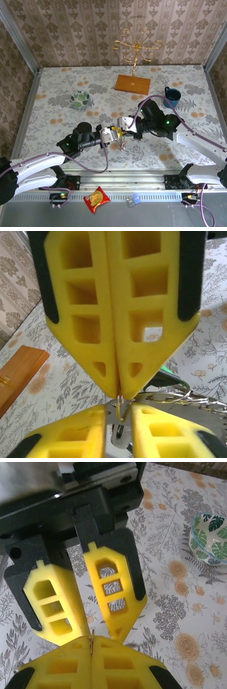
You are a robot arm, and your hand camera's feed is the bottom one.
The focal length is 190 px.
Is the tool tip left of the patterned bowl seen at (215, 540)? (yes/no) Yes
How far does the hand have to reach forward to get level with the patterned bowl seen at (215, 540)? 326 mm
